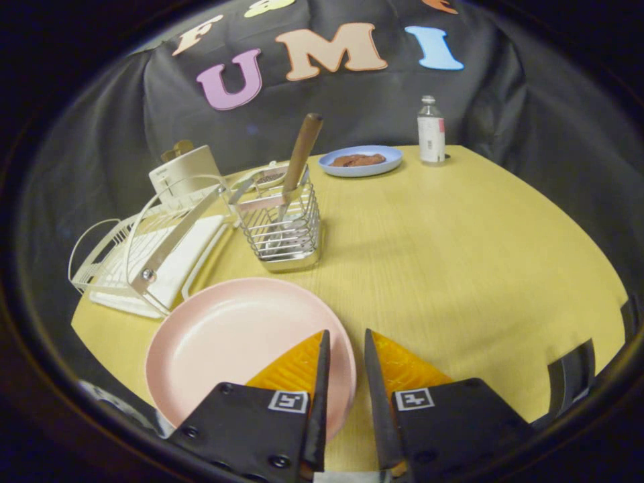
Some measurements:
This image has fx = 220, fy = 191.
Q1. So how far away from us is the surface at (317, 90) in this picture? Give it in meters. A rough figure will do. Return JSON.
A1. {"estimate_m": 0.61}

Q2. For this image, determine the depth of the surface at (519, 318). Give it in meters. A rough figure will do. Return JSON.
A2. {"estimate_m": 0.12}

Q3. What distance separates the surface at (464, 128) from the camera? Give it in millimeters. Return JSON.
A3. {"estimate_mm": 555}

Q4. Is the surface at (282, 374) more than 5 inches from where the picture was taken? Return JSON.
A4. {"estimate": false}

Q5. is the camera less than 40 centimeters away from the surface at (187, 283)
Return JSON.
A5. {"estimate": true}

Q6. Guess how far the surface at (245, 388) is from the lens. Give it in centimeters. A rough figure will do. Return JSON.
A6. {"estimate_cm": 7}

